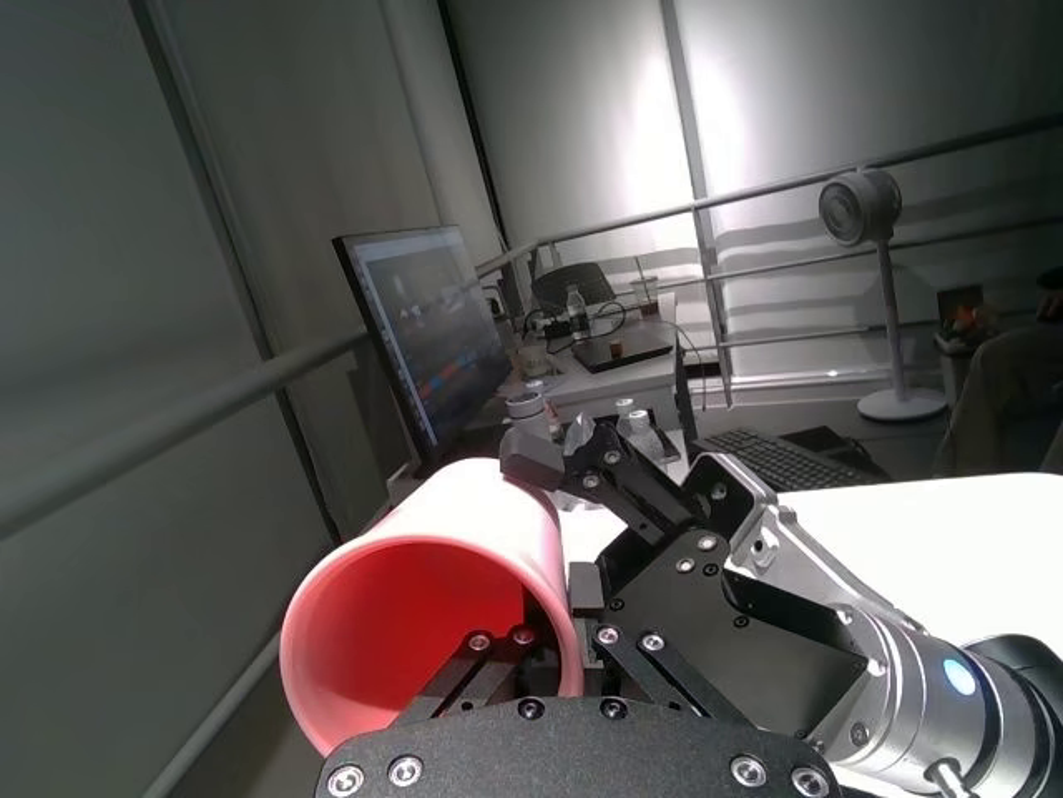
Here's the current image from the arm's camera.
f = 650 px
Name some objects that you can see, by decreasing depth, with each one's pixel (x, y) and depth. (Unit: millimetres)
1. black office chair: [550, 290]; 2994 mm
2. white fan: [859, 206]; 2366 mm
3. clear plastic bottle: [578, 318]; 2092 mm
4. black laptop: [593, 354]; 1735 mm
5. black keyboard: [783, 466]; 1156 mm
6. black computer monitor: [422, 301]; 1152 mm
7. clear plastic bottle: [643, 438]; 1076 mm

